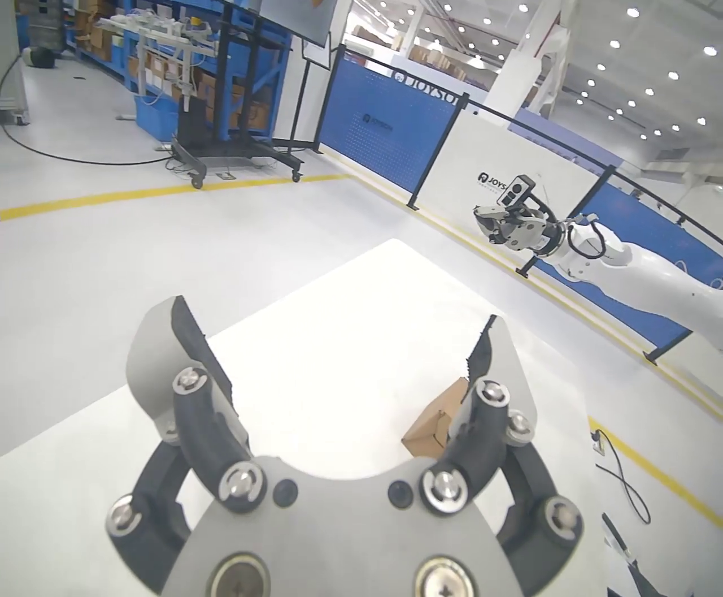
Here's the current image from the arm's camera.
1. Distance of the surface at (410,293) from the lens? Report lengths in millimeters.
Estimated at 610mm.
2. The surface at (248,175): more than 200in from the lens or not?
no
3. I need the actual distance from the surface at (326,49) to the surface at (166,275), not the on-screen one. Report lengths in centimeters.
Best guess: 262.2cm.
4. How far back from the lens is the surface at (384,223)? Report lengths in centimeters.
It's about 254.8cm away.
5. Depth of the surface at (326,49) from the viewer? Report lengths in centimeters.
Maybe 240.2cm.
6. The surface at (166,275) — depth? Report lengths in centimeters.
It's 119.9cm away.
